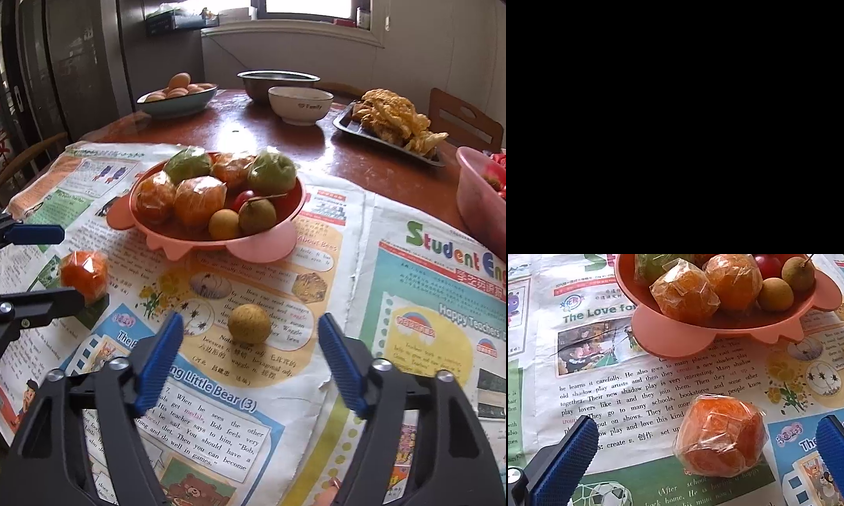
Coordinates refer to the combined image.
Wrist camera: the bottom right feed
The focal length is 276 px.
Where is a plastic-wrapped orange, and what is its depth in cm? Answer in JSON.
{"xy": [721, 438], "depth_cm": 10.7}
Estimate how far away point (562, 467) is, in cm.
7.8
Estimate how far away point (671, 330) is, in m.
0.15
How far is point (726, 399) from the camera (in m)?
0.12
